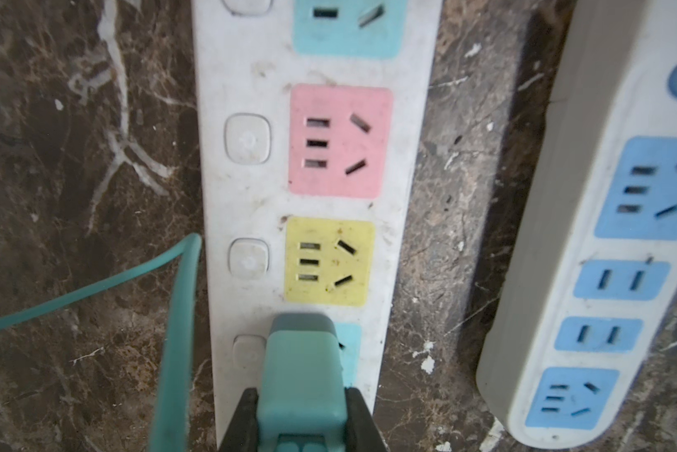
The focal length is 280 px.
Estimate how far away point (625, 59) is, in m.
0.089
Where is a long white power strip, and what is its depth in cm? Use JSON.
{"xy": [313, 68], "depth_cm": 9.0}
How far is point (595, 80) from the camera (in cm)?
9.8
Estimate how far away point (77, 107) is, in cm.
12.4
